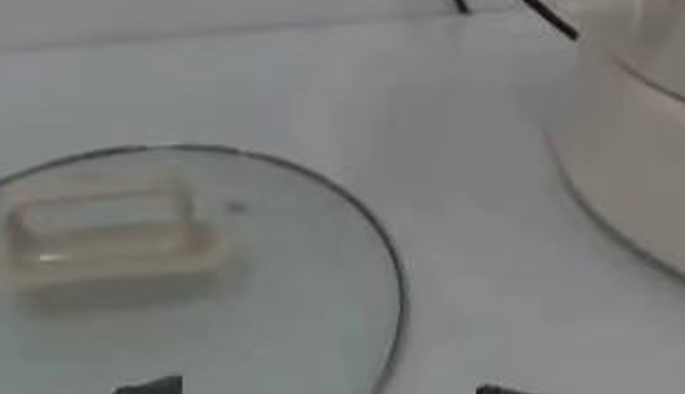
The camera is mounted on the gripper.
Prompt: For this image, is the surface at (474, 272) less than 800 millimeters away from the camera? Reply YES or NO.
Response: YES

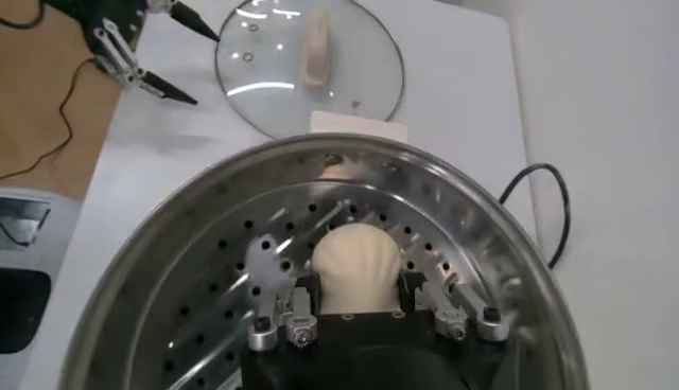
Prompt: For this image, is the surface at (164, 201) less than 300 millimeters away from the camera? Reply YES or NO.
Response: YES

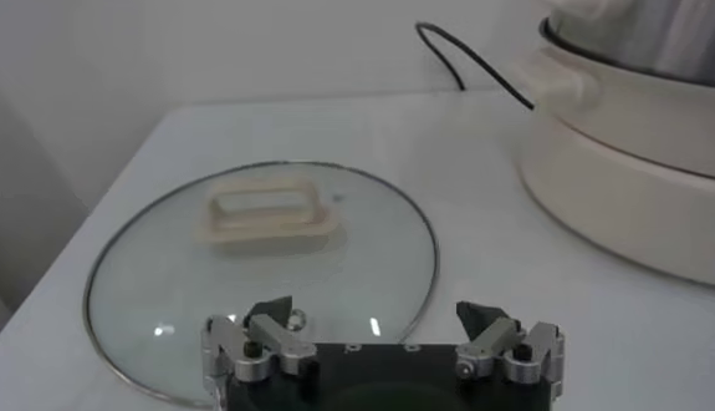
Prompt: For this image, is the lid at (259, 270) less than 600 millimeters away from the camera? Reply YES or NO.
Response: YES

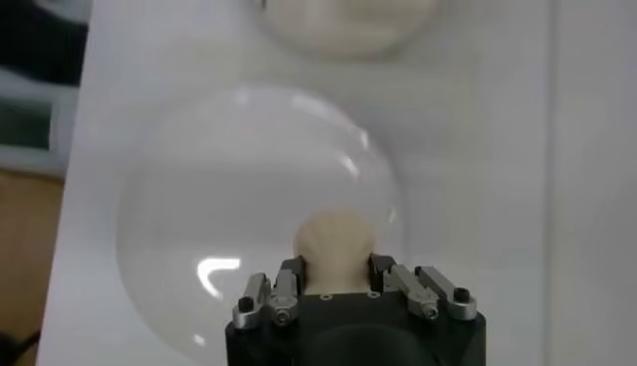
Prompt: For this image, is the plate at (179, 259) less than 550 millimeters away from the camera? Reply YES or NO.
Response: YES

